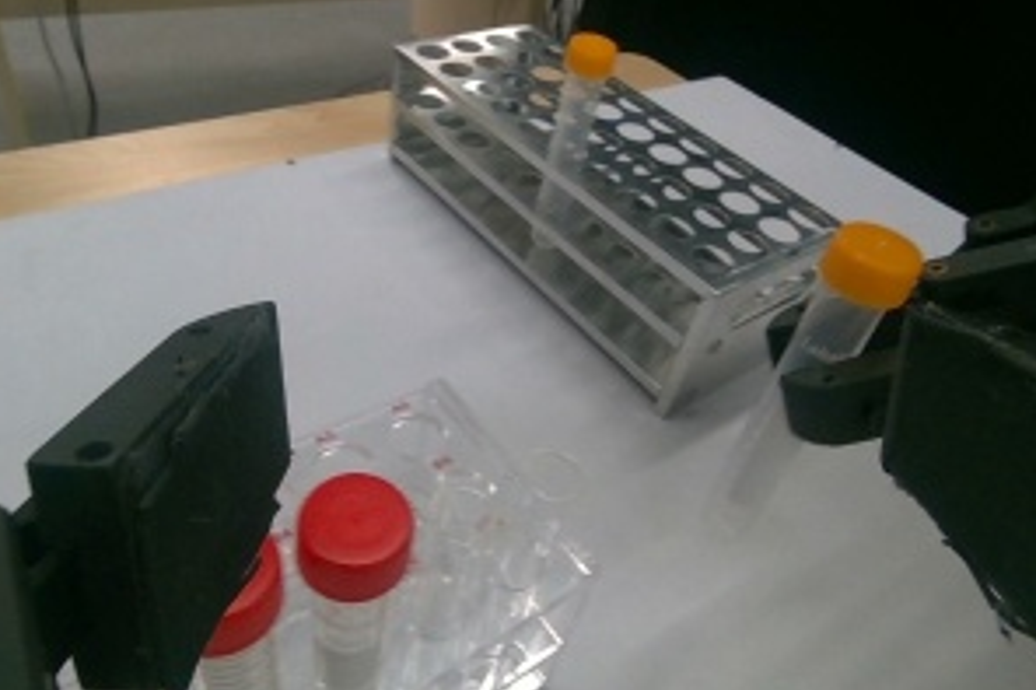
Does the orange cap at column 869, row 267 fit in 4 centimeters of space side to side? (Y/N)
Y.

